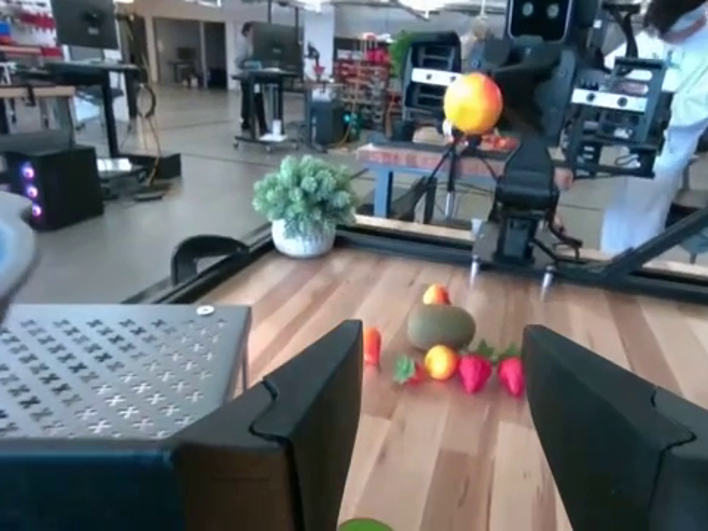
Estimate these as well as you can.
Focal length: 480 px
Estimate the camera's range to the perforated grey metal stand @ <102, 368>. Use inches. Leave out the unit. 9.2
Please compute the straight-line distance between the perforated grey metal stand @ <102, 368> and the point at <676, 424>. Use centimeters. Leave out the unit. 23.8
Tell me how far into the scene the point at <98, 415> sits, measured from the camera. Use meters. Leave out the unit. 0.204
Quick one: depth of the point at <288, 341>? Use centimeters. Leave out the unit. 52.3
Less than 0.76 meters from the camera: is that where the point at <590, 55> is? yes
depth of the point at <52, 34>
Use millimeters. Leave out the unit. 3813
